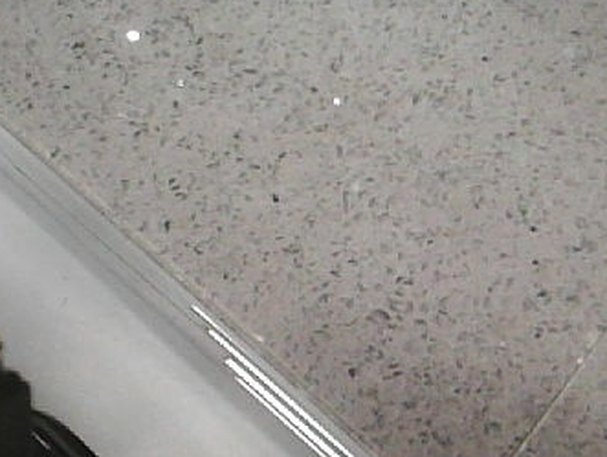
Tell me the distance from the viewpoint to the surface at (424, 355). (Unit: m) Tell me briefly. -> Estimated at 0.272m.
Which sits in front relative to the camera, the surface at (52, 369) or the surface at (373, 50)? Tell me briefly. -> The surface at (373, 50) is in front.
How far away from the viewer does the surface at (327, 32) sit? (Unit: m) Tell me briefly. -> Close to 0.302m.
